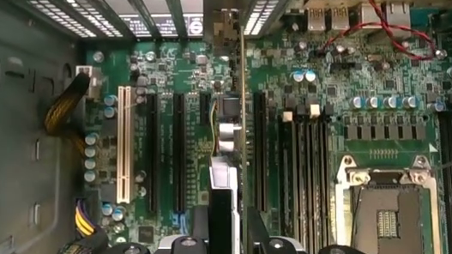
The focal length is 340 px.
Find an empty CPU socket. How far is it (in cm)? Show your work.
Position in the image: (388, 220)
Edge pixels: (336, 210), (437, 210)
Span in pixels = 437 - 336 = 101 px
True span ≈ 7.6 cm
Depth = focal length * true span / span in pixels = 340 * 7.6 / 101 = 25.6 cm
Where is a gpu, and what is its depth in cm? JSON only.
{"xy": [222, 220], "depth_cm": 12.5}
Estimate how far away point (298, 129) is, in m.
0.25
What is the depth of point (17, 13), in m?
0.19
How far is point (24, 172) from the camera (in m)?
0.19
